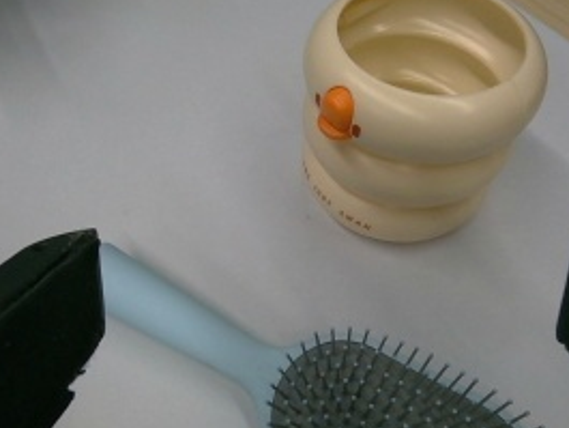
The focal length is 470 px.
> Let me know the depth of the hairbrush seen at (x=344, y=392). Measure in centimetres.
19.0 centimetres
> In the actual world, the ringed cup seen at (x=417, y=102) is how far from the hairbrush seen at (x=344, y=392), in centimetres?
11.8 centimetres
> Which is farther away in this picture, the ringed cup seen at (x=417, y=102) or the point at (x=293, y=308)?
the point at (x=293, y=308)
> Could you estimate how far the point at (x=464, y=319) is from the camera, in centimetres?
22.8 centimetres
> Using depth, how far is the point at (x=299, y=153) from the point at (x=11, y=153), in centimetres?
18.3 centimetres
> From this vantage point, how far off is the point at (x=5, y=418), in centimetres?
6.2 centimetres
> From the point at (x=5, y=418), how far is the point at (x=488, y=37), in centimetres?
23.9 centimetres
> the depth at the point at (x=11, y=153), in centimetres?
29.4 centimetres
